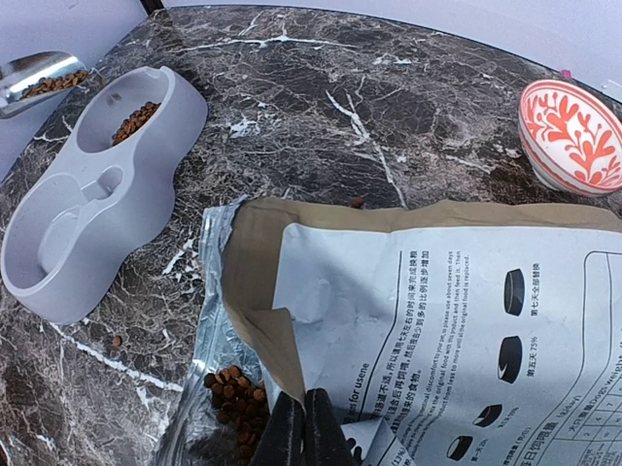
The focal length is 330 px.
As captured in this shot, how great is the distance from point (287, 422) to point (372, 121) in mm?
278

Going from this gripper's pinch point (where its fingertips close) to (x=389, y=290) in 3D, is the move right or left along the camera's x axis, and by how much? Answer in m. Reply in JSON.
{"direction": "right", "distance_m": 0.035}

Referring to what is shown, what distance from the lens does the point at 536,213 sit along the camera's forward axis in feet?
0.36

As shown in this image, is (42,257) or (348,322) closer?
(348,322)

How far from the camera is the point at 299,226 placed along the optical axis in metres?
0.16

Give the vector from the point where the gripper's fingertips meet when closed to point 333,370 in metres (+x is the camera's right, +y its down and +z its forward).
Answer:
(0.012, 0.000, 0.025)

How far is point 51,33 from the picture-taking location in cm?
40.0

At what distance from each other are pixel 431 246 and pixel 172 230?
0.746 ft

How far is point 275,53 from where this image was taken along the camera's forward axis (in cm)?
36.7

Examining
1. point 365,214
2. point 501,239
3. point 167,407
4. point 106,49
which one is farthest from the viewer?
point 106,49

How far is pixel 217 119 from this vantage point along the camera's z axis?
1.090ft

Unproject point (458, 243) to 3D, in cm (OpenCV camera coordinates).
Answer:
(6.2, 0.4, 12.3)

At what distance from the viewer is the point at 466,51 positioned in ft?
1.06

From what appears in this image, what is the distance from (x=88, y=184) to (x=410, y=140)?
295mm

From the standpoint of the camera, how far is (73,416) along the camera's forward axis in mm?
220

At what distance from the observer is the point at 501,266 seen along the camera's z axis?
0.11 meters

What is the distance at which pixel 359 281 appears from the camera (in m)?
0.14

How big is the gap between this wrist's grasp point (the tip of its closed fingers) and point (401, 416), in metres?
0.04

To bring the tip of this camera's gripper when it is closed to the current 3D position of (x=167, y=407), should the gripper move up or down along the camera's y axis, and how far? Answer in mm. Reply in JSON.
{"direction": "down", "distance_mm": 80}

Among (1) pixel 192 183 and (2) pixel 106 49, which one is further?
(2) pixel 106 49

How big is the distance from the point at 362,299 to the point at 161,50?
1.612 feet

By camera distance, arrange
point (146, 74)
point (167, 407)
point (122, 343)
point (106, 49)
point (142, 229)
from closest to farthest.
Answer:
1. point (167, 407)
2. point (122, 343)
3. point (142, 229)
4. point (146, 74)
5. point (106, 49)

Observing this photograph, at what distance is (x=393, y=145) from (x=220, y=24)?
0.35 meters

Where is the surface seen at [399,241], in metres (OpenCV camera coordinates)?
(0.043, 0.003, 0.141)

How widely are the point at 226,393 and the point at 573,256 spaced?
209 millimetres

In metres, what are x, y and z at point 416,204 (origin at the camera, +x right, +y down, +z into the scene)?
(0.091, -0.023, 0.253)

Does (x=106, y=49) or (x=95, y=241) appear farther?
(x=106, y=49)
